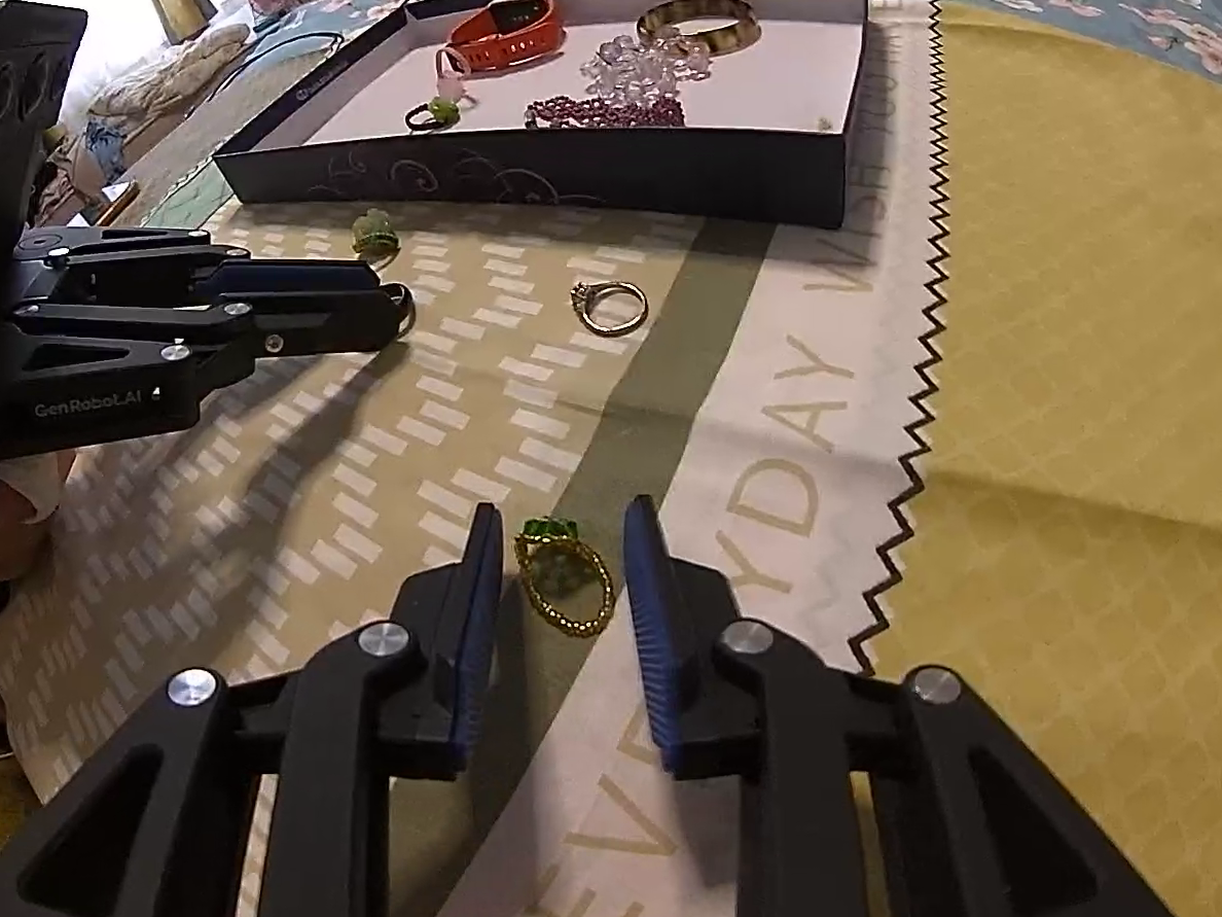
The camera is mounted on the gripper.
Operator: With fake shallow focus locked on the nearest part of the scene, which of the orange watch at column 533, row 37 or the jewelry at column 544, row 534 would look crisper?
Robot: the jewelry
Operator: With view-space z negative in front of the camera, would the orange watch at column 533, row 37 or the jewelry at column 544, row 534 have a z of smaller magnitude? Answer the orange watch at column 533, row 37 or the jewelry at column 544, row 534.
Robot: the jewelry
